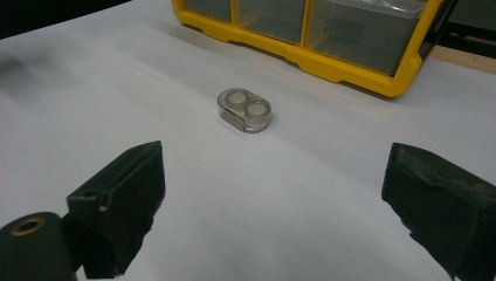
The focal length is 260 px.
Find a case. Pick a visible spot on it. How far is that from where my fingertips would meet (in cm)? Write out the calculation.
Where the fingertips would meet: at (267, 155), depth ≈ 11.2 cm
Case: at (245, 108), depth ≈ 27.1 cm
Ahead = object depth - fingertip depth = 27.1 - 11.2 = 15.9 cm
Right of the fingertips ≈ -1.1 cm
Down from the fingertips ≈ -4.0 cm
Distance = √(ahead² + right² + down²) = √(15.9² + (-1.1)² + (-4.0)²) = 16.4 cm
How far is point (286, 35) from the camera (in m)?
0.35
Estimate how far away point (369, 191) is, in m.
0.22
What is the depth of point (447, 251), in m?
0.07
